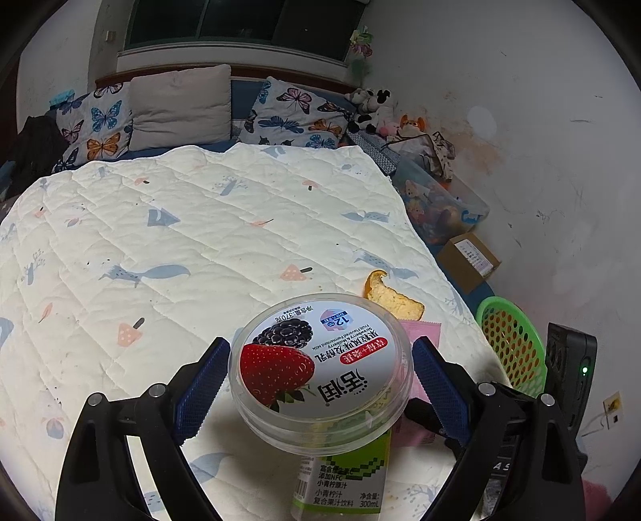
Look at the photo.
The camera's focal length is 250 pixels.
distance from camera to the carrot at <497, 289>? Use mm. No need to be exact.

I'd need a view that shows the carrot, and this one doesn't.

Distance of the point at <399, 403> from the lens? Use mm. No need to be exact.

Around 96 mm.

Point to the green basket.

<511, 345>

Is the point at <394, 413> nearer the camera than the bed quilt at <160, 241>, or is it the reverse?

Closer: the point at <394, 413>

